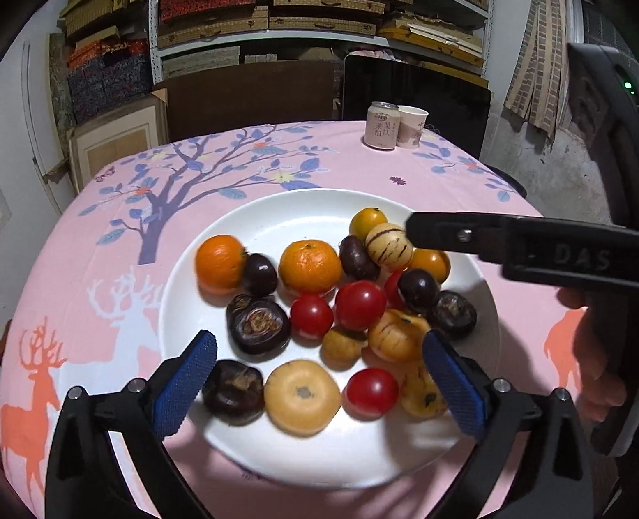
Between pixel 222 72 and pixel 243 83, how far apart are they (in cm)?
12.7

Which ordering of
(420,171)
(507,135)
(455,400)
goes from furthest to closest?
(507,135)
(420,171)
(455,400)

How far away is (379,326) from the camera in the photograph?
15.0 cm

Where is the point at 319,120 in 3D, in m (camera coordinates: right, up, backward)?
(0.000, 0.714, -1.158)

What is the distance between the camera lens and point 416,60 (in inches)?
41.35

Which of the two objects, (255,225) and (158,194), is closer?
(255,225)

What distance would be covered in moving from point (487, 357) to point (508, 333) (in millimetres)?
77

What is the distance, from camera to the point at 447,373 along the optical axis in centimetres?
8.2

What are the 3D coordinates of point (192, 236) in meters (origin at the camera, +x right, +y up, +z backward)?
(-0.140, 0.026, -0.254)

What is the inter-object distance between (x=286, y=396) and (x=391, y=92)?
1352mm

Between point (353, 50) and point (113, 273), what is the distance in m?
1.432

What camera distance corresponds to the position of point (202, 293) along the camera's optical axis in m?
0.188

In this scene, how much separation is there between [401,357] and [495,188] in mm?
414

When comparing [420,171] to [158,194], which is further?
[420,171]

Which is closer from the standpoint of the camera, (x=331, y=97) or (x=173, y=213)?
(x=173, y=213)

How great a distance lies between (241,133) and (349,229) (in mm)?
400

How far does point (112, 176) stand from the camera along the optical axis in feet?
1.199

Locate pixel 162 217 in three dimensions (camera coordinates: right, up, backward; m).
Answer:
(-0.200, 0.054, -0.275)

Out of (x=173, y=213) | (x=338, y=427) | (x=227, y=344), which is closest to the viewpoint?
(x=338, y=427)

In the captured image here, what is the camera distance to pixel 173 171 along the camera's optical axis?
0.365 m

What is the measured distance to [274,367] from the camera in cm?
16.0

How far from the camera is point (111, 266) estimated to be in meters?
0.212

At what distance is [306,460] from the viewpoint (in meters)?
0.110
